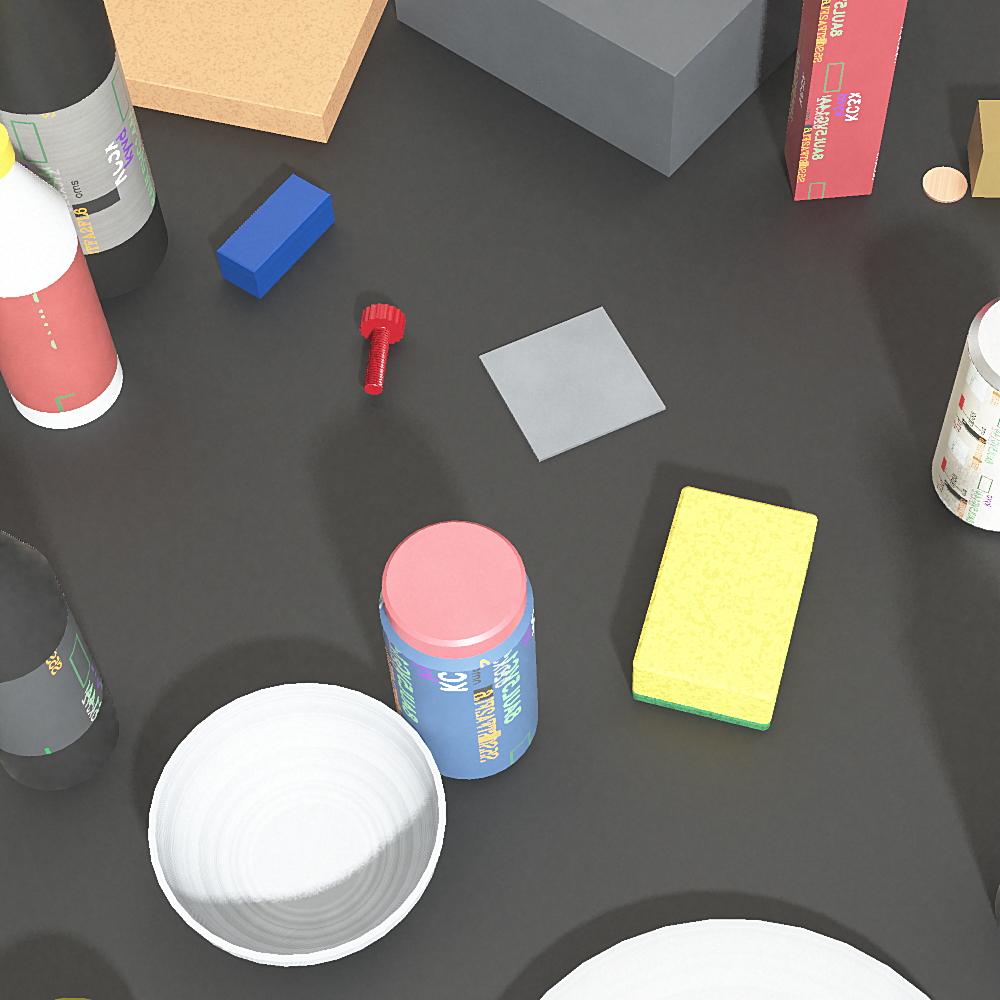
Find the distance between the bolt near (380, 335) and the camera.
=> 107.5 cm
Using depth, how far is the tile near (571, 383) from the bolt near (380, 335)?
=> 10.6 cm
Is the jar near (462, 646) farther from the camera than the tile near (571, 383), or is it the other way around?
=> the tile
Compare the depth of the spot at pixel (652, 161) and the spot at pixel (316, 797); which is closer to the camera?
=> the spot at pixel (316, 797)
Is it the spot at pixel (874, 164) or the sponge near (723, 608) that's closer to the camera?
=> the sponge near (723, 608)
